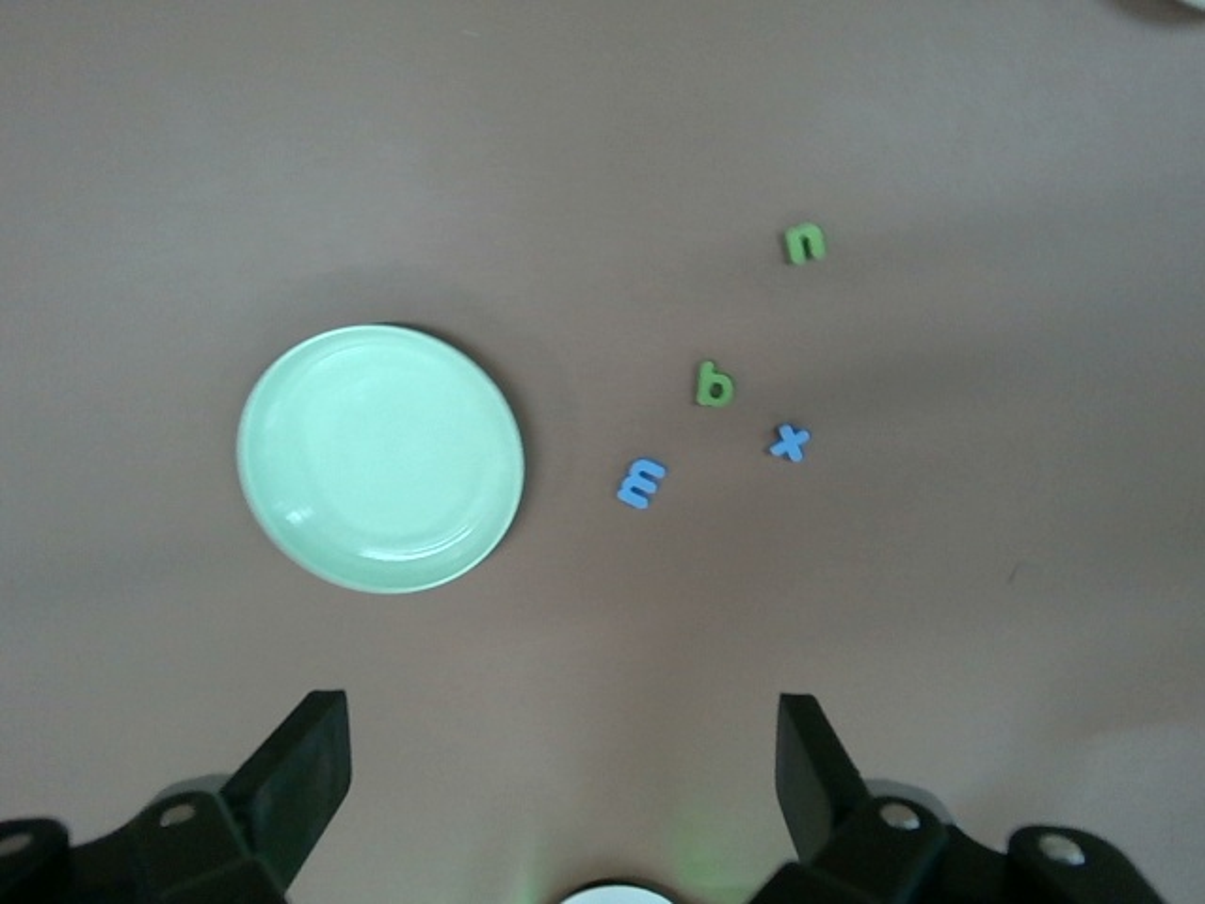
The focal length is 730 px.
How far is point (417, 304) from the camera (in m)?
0.510
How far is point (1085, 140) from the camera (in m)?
0.495
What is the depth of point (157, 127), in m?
0.471
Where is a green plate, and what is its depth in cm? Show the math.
Position in the image: (379, 441)
Edge pixels: (238, 459), (522, 459)
Size in pixels = 522 - 238 = 284 px
True size ~ 20.0 cm
Depth = focal length * true size / size in pixels = 730 * 20.0 / 284 = 51.4 cm
